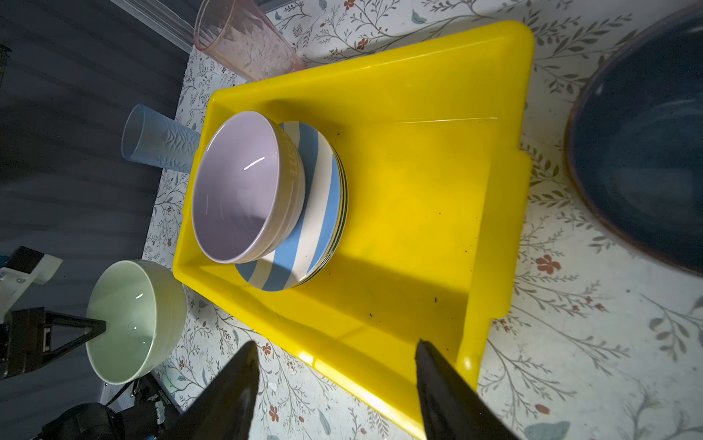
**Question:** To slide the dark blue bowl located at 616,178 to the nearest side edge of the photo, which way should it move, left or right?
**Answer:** right

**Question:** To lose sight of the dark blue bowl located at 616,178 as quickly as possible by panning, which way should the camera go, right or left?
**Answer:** left

